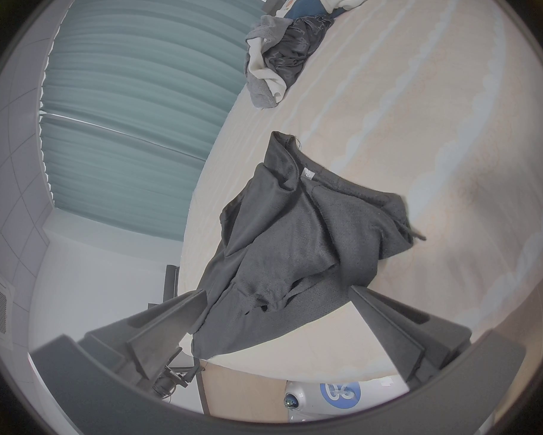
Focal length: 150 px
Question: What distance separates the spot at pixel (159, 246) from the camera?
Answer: About 2.167m

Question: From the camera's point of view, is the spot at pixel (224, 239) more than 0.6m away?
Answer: No

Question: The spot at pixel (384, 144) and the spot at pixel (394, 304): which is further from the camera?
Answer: The spot at pixel (384, 144)

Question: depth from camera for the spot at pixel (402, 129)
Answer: About 0.085m

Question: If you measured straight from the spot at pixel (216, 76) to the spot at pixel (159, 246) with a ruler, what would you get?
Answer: About 2.467m

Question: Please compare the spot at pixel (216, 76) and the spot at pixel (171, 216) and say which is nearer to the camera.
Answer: The spot at pixel (216, 76)

